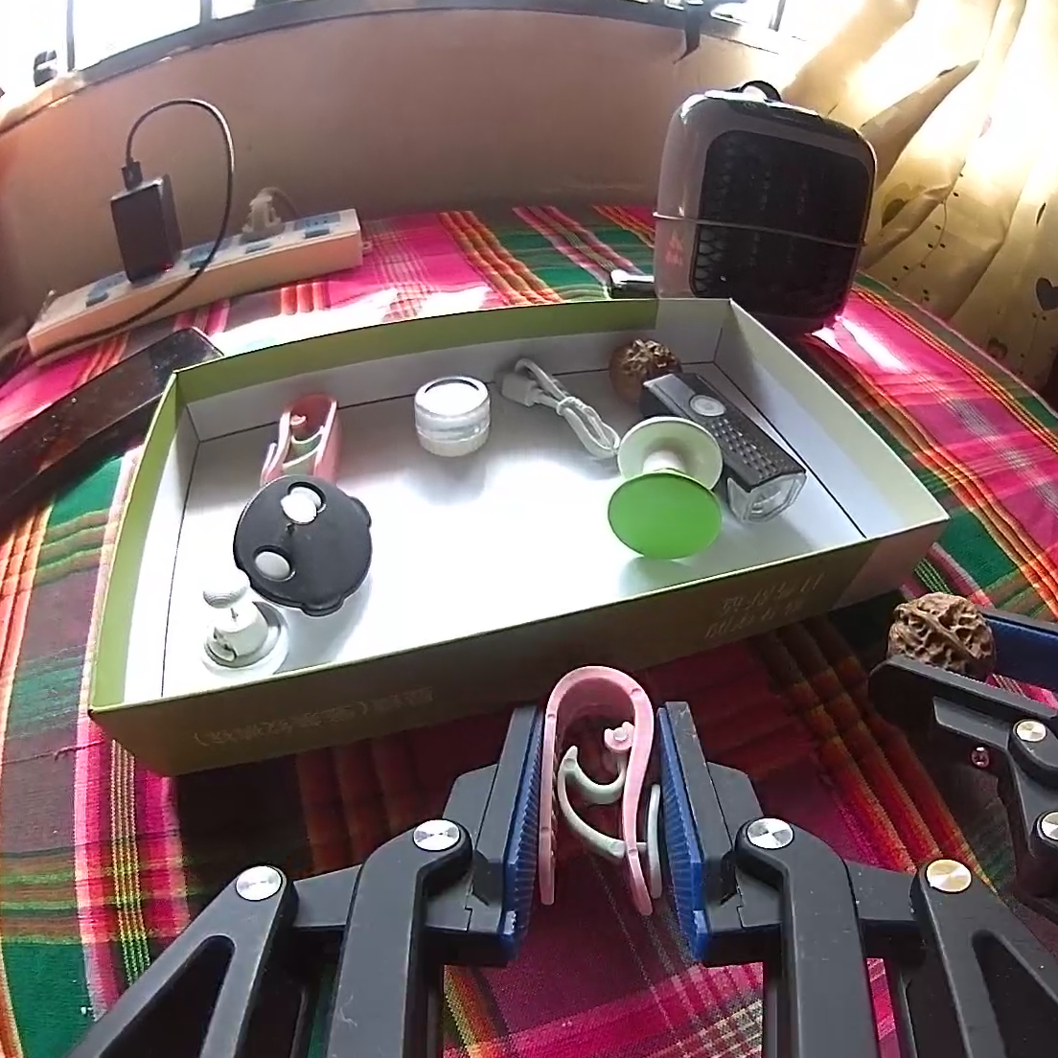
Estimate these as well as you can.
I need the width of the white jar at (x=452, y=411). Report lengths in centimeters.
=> 2.7
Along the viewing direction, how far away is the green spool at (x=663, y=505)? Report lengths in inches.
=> 6.6
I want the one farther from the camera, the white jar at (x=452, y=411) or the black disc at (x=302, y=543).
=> white jar
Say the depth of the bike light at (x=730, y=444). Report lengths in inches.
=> 7.5
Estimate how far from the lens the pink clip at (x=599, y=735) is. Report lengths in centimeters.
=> 11.9
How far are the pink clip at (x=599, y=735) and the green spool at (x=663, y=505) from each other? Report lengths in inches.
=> 2.9
